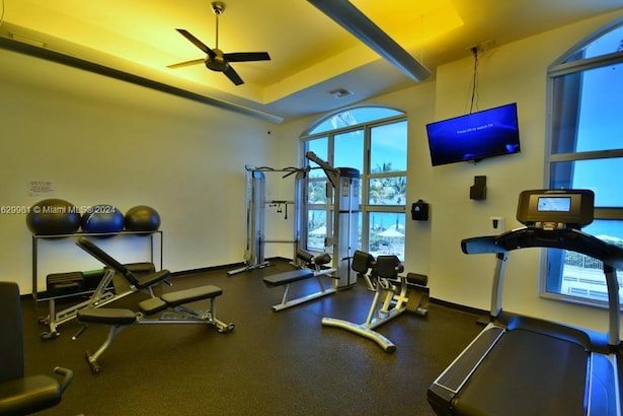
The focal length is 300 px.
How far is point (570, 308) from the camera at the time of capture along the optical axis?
125 inches

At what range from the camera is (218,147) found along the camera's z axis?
230 inches

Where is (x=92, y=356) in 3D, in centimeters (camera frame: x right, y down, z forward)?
(-183, 124, 243)

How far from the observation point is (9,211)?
3751 mm

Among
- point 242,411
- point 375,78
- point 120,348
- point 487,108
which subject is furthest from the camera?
point 375,78

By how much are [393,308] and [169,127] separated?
467 centimetres

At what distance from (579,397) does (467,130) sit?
2873 mm

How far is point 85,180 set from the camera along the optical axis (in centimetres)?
433

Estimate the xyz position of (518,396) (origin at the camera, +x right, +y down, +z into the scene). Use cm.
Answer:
(118, 107, 169)

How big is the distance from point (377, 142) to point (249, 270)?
3.46 m

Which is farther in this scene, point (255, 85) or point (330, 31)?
point (255, 85)

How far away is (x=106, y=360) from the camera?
8.28ft

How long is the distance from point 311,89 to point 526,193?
3592mm

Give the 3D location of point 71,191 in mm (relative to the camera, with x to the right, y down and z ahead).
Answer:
(-3459, -241, 4214)

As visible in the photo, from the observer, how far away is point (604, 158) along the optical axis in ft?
10.0

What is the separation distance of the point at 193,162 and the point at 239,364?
4.03 metres

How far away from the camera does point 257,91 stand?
5660 mm

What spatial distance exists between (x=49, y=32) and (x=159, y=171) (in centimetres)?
220

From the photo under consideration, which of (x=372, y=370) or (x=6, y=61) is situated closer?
(x=372, y=370)

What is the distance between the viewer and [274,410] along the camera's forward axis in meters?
1.97

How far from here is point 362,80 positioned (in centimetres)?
455

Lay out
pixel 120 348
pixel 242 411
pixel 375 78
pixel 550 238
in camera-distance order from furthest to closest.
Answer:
pixel 375 78 → pixel 120 348 → pixel 550 238 → pixel 242 411

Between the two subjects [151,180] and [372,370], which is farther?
[151,180]
